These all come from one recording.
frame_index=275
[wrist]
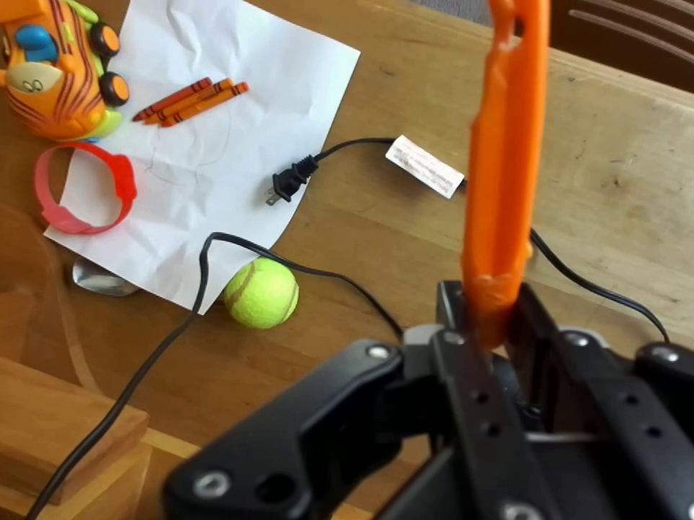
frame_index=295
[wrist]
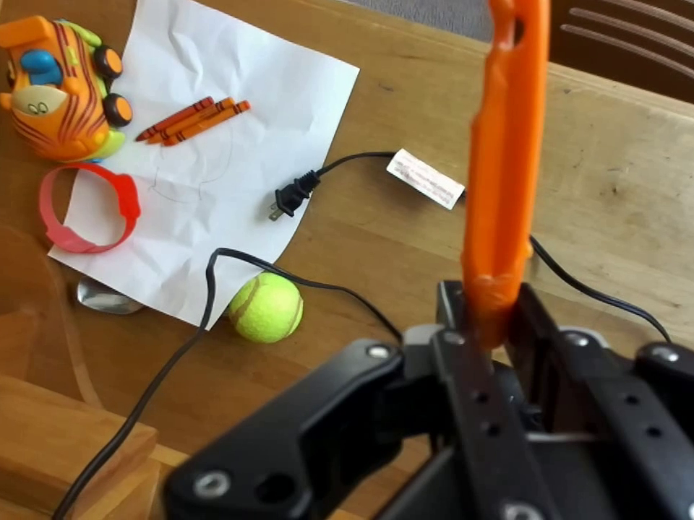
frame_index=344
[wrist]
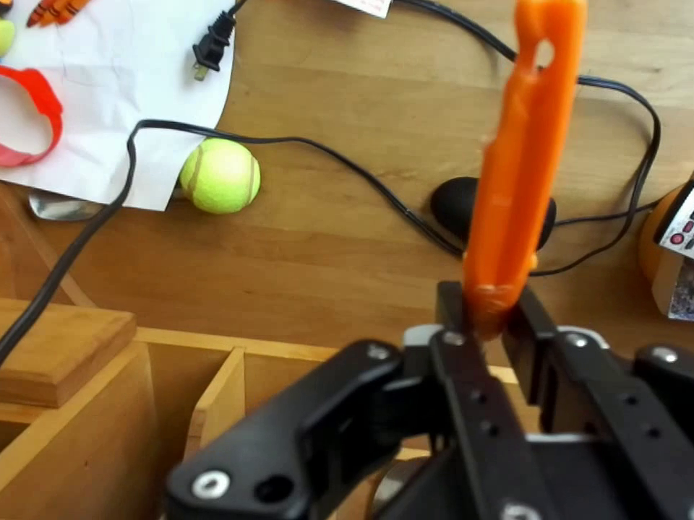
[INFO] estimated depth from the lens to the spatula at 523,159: 12 cm
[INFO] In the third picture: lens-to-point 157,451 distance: 40 cm
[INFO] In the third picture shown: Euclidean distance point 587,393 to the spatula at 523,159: 5 cm
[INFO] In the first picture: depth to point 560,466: 9 cm
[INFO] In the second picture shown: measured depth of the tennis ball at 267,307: 45 cm
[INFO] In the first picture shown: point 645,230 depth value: 44 cm
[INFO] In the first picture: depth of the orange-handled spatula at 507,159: 13 cm
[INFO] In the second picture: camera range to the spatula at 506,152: 13 cm
